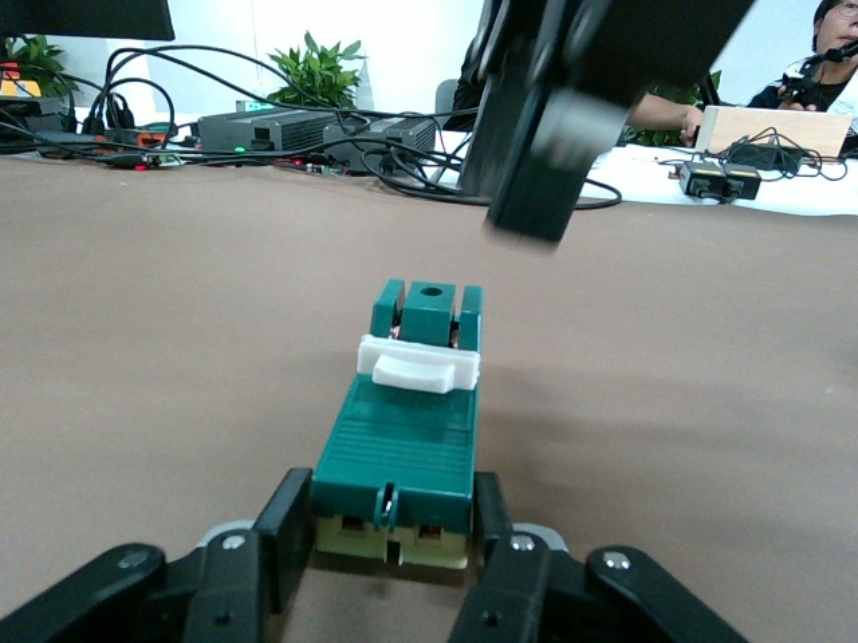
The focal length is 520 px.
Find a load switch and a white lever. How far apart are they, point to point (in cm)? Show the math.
Load switch: at (408, 436), depth: about 15.6 cm
White lever: at (418, 363), depth: about 16.5 cm
Difference in the image plane: about 2.1 cm
Depth difference = 16.5 - 15.6 = 0.9 cm
Distance = sqrt(difference in the image plane^2 + depth difference^2) = sqrt(2.1^2 + 0.9^2) = 2.3 cm
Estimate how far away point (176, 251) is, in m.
0.378
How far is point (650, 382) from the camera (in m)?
0.247
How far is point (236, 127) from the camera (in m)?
0.693
